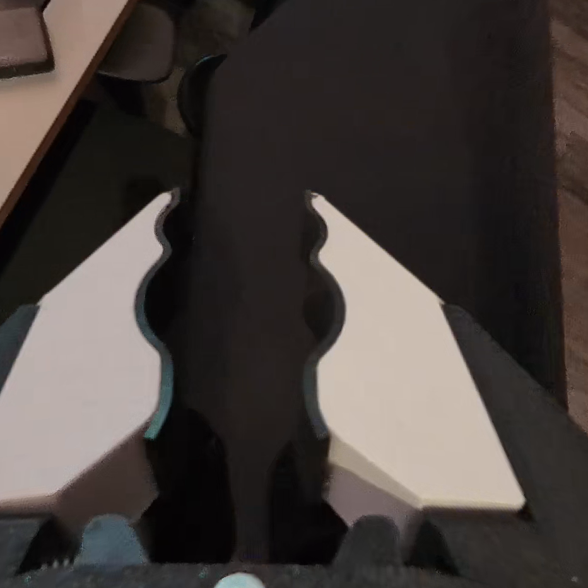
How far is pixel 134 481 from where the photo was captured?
6.9 cm

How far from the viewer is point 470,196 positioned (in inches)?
9.07

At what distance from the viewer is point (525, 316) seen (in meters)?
0.207

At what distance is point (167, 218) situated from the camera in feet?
0.392

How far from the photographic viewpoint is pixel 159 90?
3.787 feet

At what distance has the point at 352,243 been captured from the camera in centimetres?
11.4

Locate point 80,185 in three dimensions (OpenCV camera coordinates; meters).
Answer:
(-0.288, -0.148, 0.641)

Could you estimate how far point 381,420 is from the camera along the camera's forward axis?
7.7 centimetres

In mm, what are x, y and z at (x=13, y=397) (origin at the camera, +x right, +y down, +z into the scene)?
(-43, 15, 74)

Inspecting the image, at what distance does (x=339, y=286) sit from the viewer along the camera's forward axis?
0.101 metres

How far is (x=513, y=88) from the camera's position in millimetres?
219
